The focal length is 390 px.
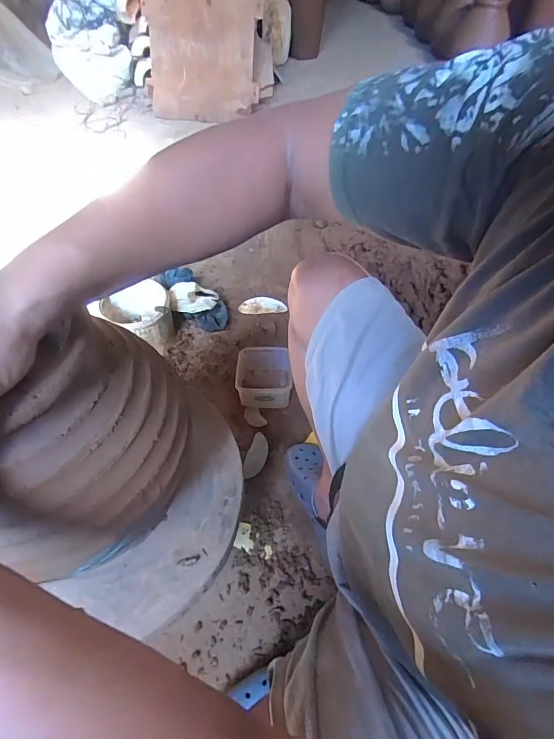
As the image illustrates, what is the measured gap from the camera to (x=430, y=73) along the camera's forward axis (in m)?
0.259

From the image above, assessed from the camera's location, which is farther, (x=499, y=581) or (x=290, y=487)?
(x=290, y=487)

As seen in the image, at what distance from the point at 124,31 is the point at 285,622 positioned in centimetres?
252.1

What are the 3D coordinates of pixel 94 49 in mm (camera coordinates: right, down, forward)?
(-874, -1516, 1872)

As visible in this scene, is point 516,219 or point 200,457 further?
point 200,457

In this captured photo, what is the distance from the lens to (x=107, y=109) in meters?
2.010

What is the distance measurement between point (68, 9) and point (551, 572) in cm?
290.1

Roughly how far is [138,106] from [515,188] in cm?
225.3

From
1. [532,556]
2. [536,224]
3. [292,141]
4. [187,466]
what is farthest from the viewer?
[187,466]

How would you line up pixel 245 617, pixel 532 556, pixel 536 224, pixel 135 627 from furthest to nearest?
pixel 245 617 → pixel 135 627 → pixel 536 224 → pixel 532 556

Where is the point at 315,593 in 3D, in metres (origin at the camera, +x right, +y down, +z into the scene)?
(0.070, 0.417, 0.725)

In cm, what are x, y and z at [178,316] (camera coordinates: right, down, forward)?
(-28.0, -14.6, 109.8)

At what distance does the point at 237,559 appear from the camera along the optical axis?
75.1cm

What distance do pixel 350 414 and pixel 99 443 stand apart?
13.42 inches

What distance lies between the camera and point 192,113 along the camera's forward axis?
72.49 inches

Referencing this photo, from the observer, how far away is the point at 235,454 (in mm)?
606

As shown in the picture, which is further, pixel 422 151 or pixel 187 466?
pixel 187 466

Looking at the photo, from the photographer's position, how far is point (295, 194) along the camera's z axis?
0.335 metres

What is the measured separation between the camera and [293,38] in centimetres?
224.2

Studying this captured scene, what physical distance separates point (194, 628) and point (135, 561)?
279 millimetres

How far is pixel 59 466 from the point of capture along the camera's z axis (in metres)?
0.314

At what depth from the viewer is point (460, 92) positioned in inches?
9.61

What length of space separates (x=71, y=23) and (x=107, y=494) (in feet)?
8.894
